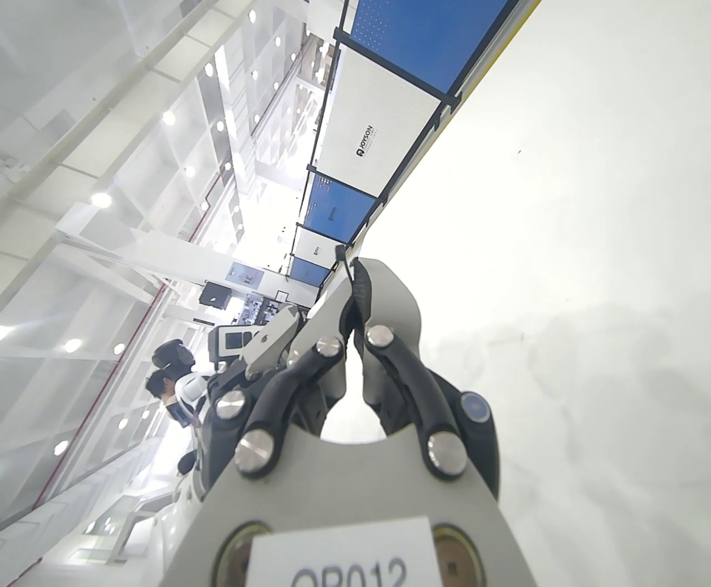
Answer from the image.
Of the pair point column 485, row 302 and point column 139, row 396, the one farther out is point column 139, row 396.
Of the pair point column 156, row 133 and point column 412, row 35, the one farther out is point column 156, row 133.
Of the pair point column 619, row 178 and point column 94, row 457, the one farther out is point column 94, row 457.
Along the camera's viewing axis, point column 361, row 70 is 1.96 m out.
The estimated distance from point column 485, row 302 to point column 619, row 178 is 0.11 m.
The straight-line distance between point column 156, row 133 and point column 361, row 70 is 4.17 m.
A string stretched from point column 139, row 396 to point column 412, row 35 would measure 7.30 m.
